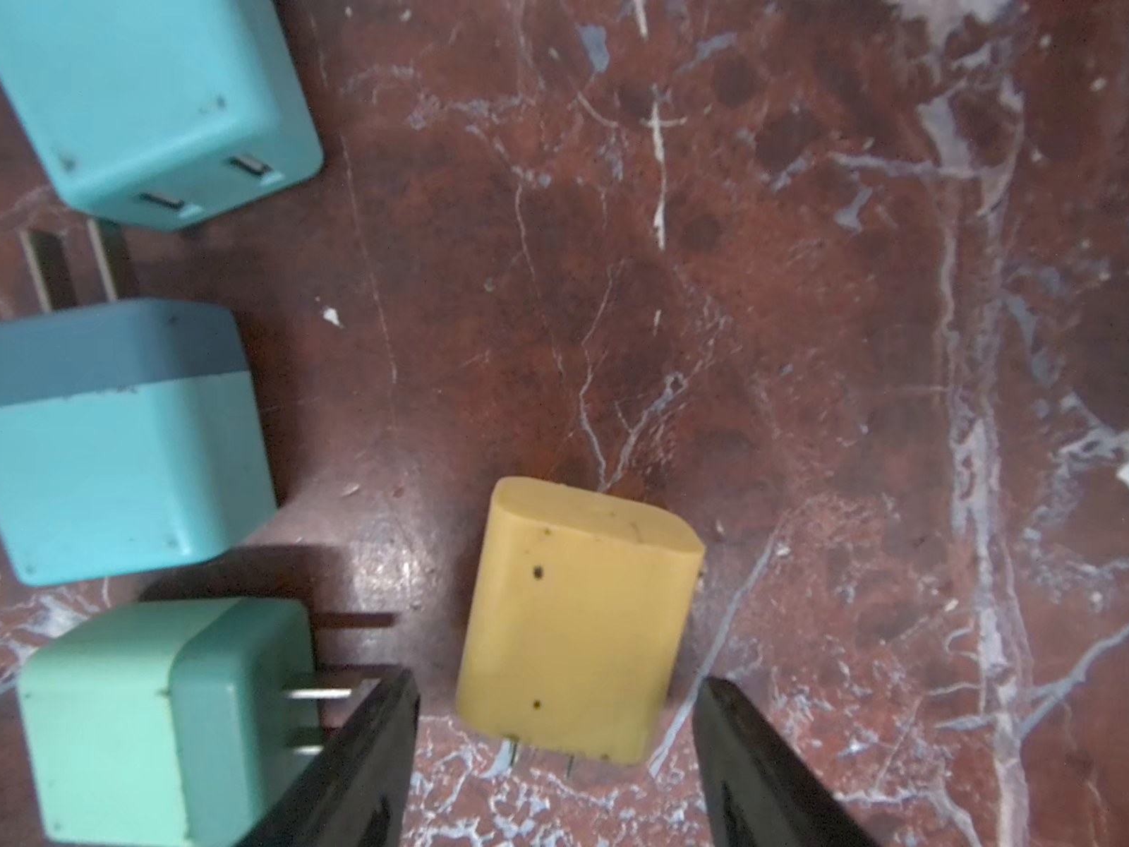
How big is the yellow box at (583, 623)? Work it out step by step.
Actual size ~ 4.1 cm
Endpoints: (473, 598), (678, 645)
Apparent size = sqrt((678 - 473)**2 + (645 - 598)**2) = 210 px
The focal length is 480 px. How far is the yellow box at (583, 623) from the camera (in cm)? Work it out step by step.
Distance = focal length * actual size / apparent size = 480 * 4.1 / 210 = 9.4 cm
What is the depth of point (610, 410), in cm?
11.0
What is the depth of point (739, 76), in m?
0.10
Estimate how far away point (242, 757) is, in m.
0.09
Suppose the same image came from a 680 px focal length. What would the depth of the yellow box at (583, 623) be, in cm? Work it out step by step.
Distance = focal length * actual size / apparent size = 680 * 4.1 / 210 = 13.3 cm
